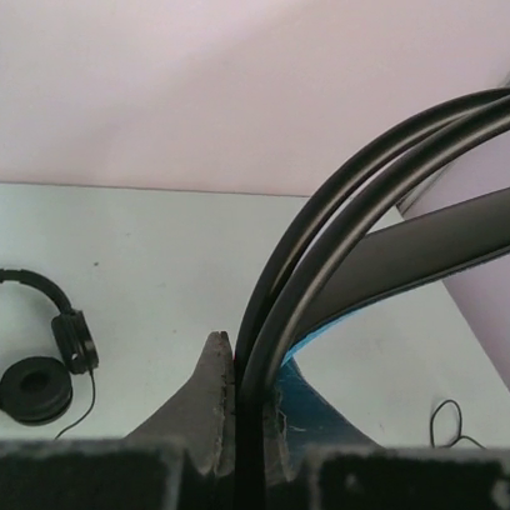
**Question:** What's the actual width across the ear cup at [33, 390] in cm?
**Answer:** 6.6 cm.

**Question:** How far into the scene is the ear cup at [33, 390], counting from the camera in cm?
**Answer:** 54.0 cm.

